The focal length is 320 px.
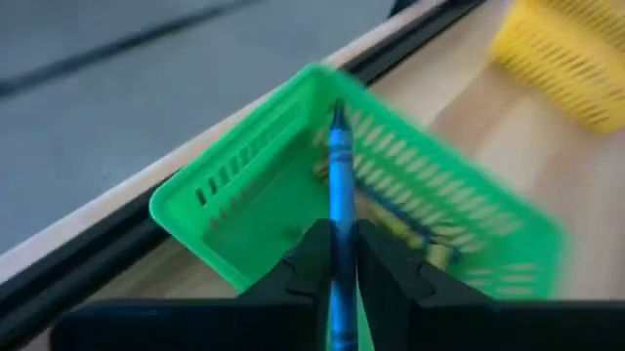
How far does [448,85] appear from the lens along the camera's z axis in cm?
27.9

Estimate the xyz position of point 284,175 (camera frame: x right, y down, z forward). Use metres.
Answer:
(-0.019, -0.002, 0.193)

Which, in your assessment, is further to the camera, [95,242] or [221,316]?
[95,242]

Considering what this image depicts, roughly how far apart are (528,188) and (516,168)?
0.061 ft

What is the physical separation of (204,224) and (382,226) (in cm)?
10.0

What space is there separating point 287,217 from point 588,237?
22.3cm

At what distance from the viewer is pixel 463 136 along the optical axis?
252 mm

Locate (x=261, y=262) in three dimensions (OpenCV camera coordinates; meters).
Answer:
(-0.029, 0.045, 0.167)

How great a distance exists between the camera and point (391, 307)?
0.071m

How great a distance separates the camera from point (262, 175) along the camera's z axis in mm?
181

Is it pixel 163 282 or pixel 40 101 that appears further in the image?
pixel 40 101

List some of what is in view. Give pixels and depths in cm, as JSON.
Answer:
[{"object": "blue crayon", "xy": [341, 206], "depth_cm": 9.7}]

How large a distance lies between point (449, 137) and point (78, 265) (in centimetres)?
24.7

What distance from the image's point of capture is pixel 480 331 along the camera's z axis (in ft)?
0.131

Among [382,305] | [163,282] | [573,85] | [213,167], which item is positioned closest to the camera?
[382,305]

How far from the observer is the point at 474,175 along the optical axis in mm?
155

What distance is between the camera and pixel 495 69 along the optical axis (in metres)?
0.300

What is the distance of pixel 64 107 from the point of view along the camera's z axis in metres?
0.834
